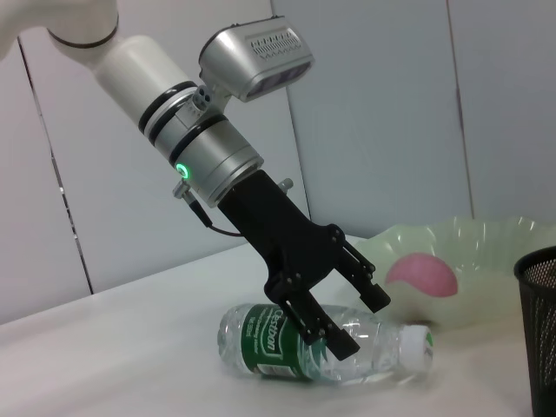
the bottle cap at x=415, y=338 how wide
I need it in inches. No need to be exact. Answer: 1 inch
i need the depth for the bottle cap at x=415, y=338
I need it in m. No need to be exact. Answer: 0.39 metres
